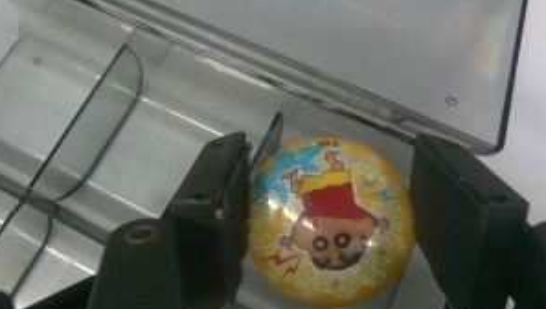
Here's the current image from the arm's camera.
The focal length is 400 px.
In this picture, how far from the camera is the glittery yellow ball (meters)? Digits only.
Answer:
0.084
